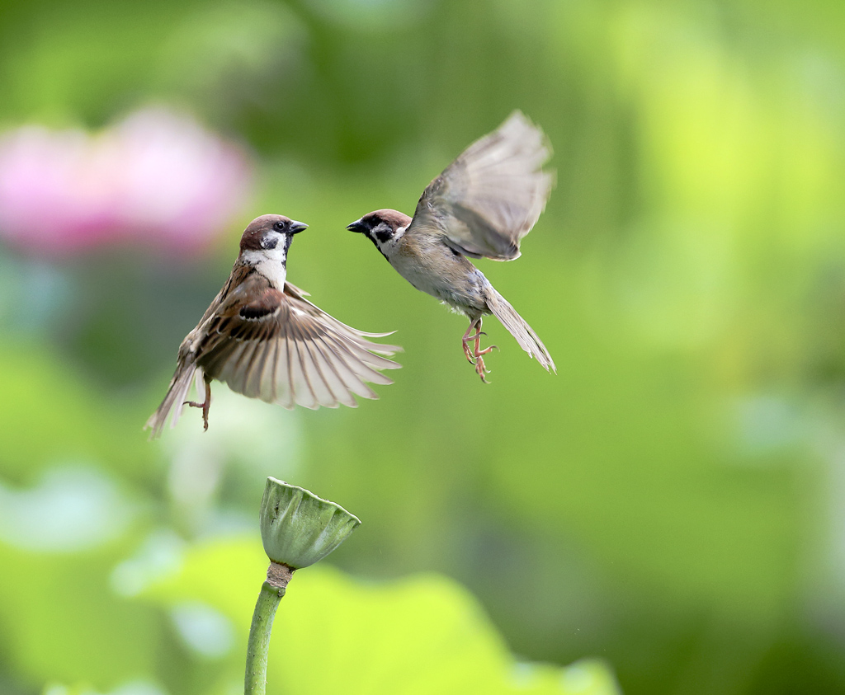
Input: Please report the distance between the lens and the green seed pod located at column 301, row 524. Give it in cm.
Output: 63.2 centimetres
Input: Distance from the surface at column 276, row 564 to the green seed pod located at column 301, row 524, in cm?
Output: 2.8 centimetres
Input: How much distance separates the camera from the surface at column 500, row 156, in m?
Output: 0.570 metres
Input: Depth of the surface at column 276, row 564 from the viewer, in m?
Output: 0.646 metres
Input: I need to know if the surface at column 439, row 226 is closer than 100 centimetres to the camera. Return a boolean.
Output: true
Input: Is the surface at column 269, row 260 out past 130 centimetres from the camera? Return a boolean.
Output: false
